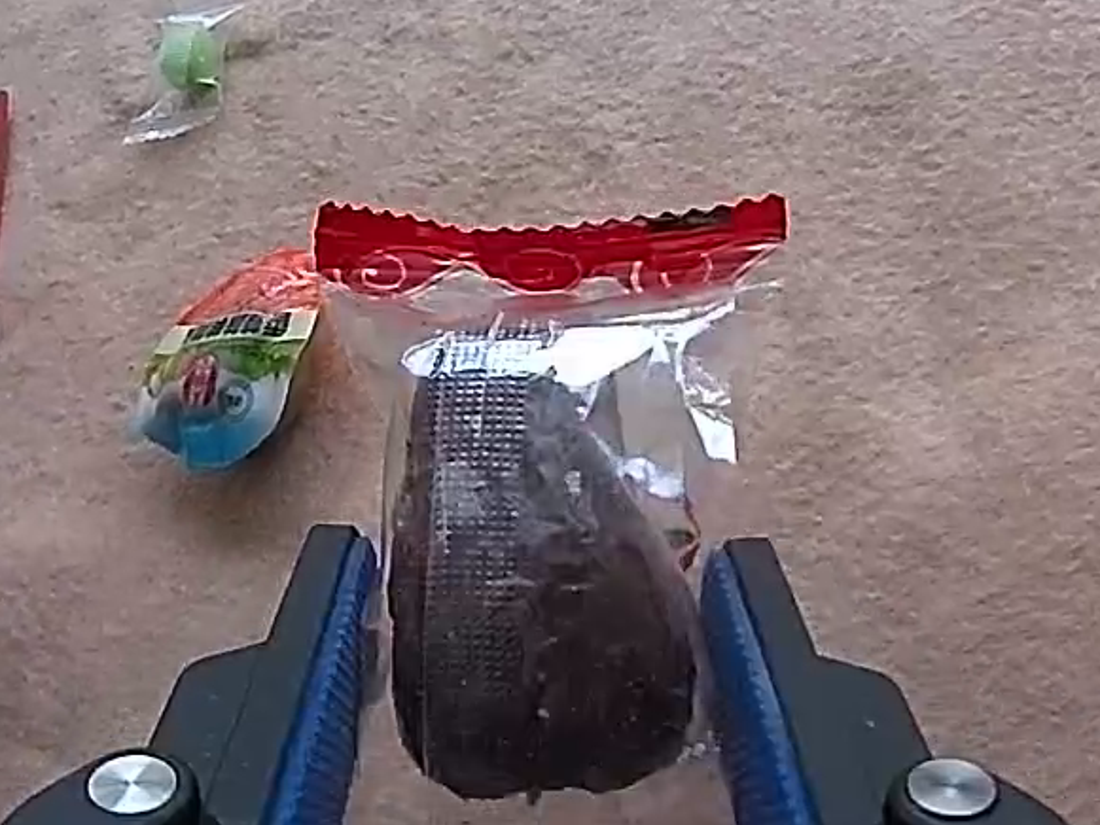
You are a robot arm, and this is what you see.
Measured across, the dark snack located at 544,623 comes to 3 cm.
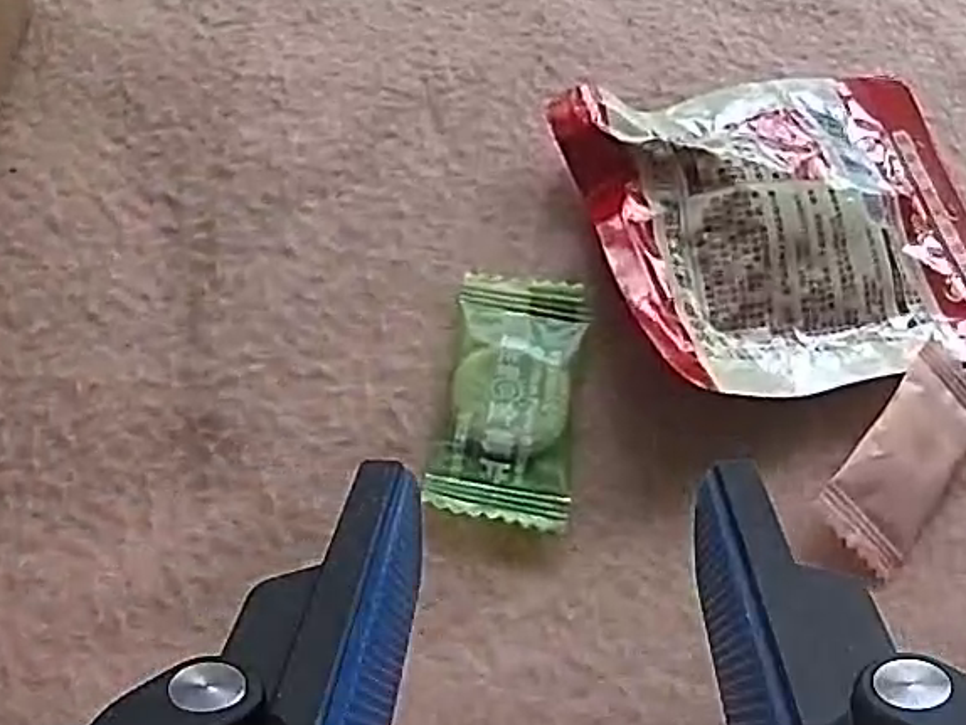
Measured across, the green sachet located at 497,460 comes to 2 cm.
